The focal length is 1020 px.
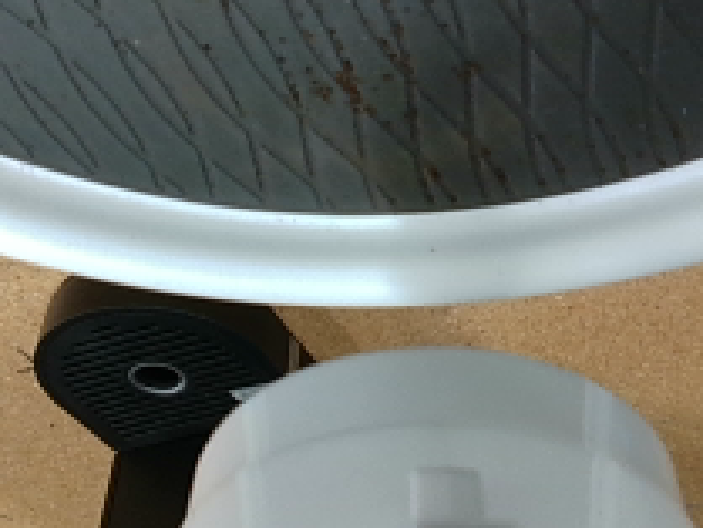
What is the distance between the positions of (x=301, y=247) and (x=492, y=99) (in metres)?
0.046

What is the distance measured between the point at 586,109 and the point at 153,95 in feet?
0.237

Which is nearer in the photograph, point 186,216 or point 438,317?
point 186,216

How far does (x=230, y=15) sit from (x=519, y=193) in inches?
2.38

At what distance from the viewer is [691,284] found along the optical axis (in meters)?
0.479

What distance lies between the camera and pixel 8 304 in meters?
0.511

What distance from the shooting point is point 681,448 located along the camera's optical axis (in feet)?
1.941

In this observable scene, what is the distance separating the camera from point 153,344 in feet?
1.584

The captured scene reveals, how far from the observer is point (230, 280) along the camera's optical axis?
0.625ft

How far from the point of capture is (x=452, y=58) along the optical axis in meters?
0.164

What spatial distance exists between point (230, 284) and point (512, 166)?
0.056 m

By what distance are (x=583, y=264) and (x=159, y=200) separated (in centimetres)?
7.8

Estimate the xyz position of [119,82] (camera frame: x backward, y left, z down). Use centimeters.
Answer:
(-17.2, 3.9, -3.0)

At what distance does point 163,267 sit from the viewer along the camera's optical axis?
18.9 centimetres

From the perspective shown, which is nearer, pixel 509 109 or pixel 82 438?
pixel 509 109

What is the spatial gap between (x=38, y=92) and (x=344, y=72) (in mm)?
52

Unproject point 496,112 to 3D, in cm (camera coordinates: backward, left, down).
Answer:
(-17.2, -2.4, -2.5)

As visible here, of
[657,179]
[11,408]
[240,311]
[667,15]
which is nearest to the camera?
[667,15]

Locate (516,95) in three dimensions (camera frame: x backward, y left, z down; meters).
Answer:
(-0.169, -0.027, -0.028)

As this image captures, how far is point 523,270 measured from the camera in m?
0.186

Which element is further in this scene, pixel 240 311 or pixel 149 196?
pixel 240 311

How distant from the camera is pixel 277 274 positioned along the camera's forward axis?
190 millimetres

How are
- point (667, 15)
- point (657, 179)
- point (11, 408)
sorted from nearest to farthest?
point (667, 15), point (657, 179), point (11, 408)
